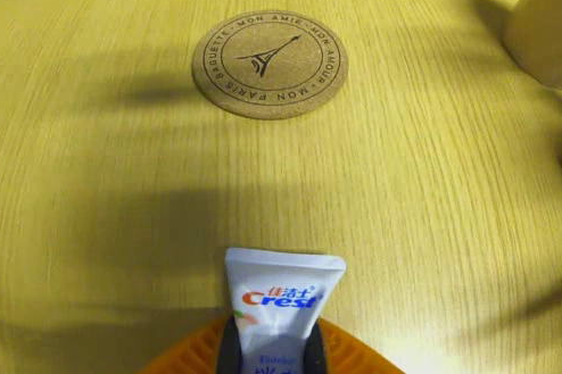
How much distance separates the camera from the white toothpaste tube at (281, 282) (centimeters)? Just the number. 12.9
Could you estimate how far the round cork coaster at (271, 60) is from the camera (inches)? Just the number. 7.5
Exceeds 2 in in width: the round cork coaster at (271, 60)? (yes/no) yes
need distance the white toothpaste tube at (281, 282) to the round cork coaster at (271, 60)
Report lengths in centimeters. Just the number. 13.1
